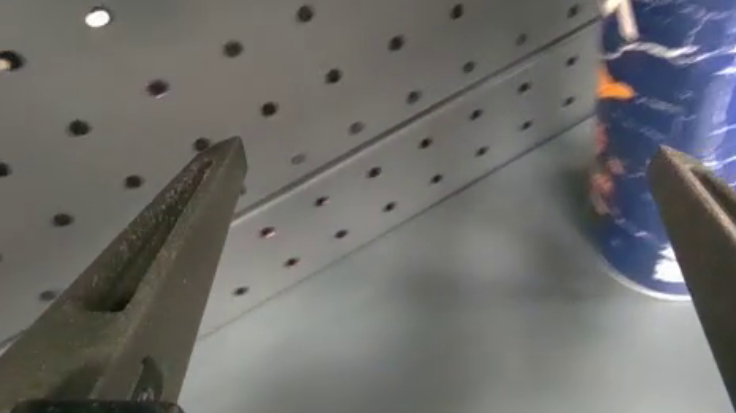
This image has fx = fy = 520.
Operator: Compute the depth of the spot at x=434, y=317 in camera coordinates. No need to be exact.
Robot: ~21 centimetres.
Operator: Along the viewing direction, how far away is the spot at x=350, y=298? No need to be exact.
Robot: ~22 centimetres.
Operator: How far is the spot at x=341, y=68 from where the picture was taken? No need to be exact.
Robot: ~17 centimetres.
